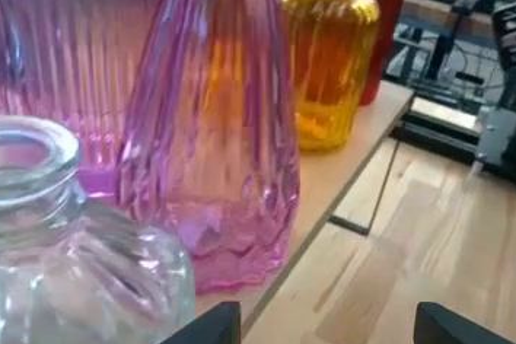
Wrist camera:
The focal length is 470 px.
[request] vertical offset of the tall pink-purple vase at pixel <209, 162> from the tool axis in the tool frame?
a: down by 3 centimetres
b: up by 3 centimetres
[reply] b
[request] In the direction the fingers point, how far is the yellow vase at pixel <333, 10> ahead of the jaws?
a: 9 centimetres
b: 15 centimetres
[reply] b
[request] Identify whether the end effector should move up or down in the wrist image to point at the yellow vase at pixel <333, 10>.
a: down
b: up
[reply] b
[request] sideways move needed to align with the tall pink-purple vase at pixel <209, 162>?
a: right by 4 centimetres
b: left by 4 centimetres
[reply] b
